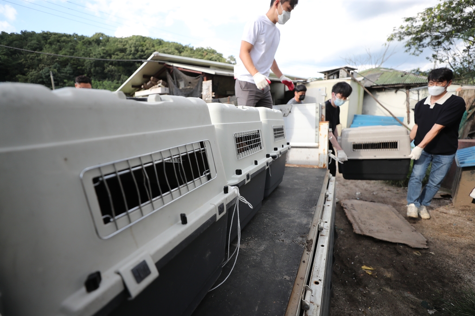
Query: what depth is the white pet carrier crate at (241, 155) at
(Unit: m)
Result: 1.59 m.
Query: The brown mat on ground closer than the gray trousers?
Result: No.
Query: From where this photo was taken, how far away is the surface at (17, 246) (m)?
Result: 0.82 m.
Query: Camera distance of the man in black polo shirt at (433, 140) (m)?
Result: 2.81 m.
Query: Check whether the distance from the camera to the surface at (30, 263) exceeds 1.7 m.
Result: No.
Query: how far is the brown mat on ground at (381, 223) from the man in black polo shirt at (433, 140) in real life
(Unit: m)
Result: 1.04 m.
